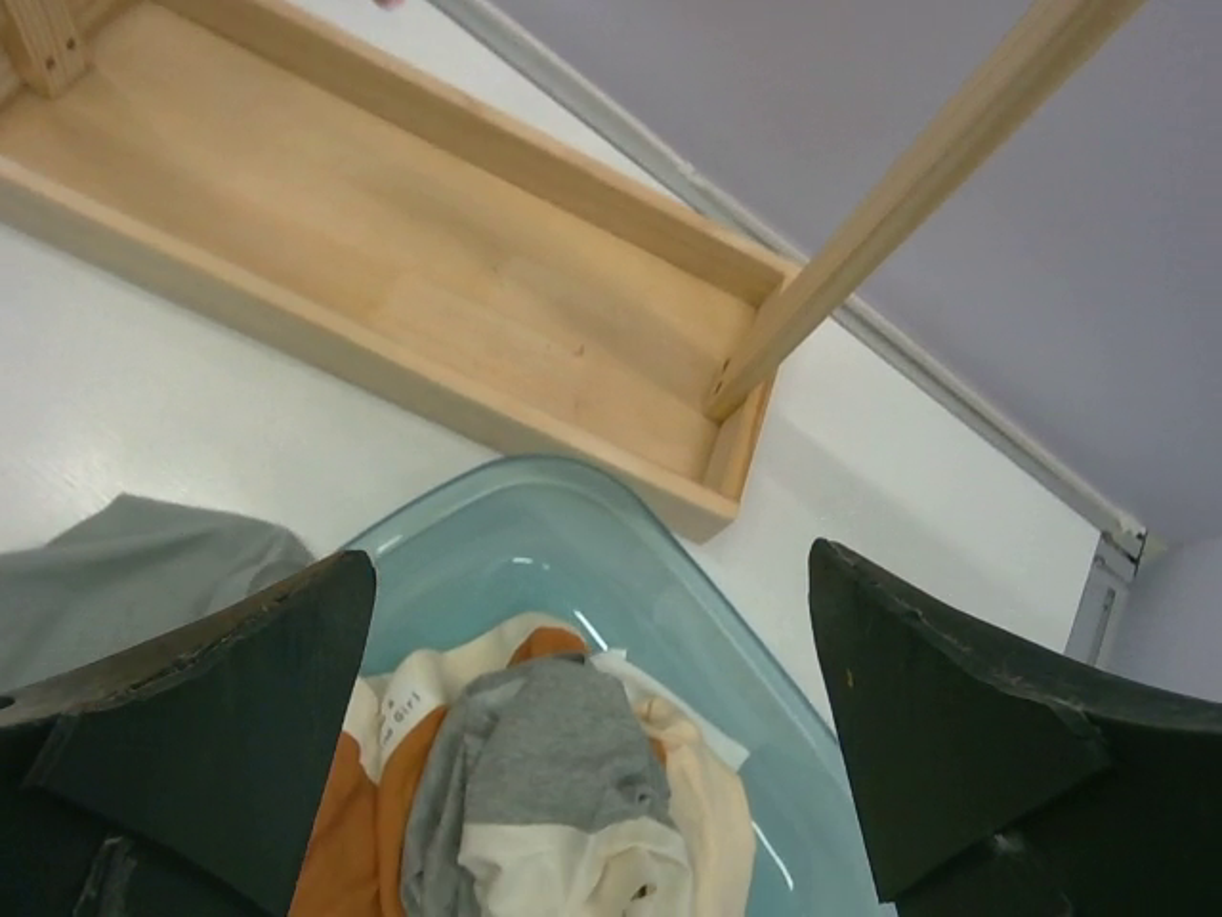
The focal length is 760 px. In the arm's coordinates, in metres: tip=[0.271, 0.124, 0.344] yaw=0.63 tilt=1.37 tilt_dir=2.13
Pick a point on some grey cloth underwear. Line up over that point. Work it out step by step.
Grey cloth underwear: pixel (541, 744)
Spot straight below the gripper: (444, 739)
Gap right in the picture ~ 0.041 m
Gap up in the picture ~ -0.005 m
Picture right, in the arm's axes = (cos(yaw), sin(yaw)) = (cos(0.63), sin(0.63)) = (0.808, 0.589)
Picture up, in the arm's axes = (-sin(yaw), cos(yaw)) = (-0.589, 0.808)
Move = gap right * picture right + gap up * picture up = 0.041 * (0.808, 0.589) + (-0.005) * (-0.589, 0.808) = (0.036, 0.020) m
New position = tip + move = (0.271, 0.124) + (0.036, 0.020) = (0.307, 0.144) m
Length of the move = sqrt(0.036**2 + 0.020**2) = 0.041 m
Already lined up (within 0.02 m)? 0.041 >= 0.02, so no
